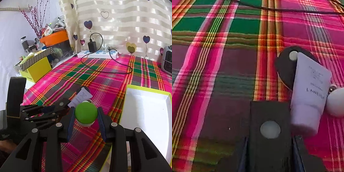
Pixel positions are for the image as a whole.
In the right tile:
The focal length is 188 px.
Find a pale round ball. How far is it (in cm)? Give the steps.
Pixel: (341, 100)
Endpoints: (340, 87), (340, 117)
Apparent span = 117 - 87 = 30 px
True span ≈ 2.4 cm
Depth = focal length · true span / apparent span = 188 · 2.4 / 30 = 15.0 cm
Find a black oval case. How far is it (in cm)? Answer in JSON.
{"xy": [287, 66], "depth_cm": 15.5}
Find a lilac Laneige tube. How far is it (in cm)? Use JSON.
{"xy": [310, 93], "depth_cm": 13.4}
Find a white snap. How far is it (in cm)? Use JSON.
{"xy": [270, 129], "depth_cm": 11.4}
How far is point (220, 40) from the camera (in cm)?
19.9
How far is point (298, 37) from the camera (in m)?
0.218
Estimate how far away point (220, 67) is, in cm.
17.4
